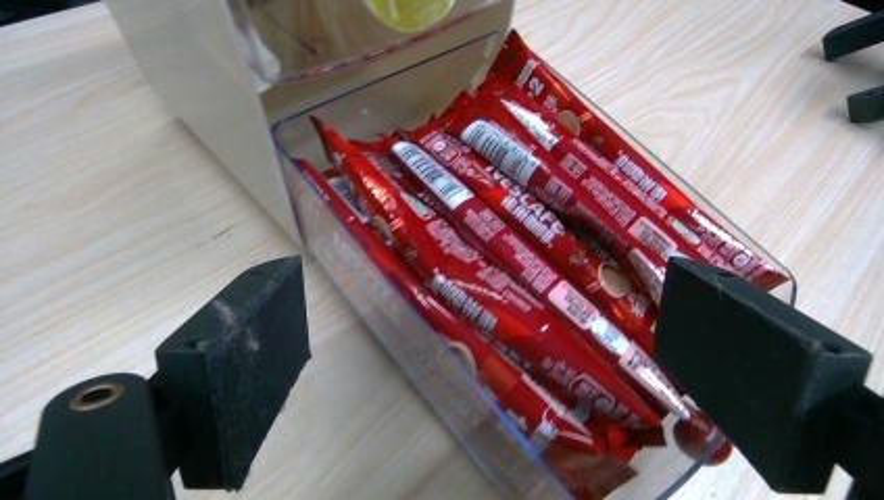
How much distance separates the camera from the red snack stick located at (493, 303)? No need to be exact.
Roughly 0.13 metres
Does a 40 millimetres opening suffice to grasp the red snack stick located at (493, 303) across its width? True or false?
True
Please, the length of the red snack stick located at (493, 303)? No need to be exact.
Roughly 0.11 metres
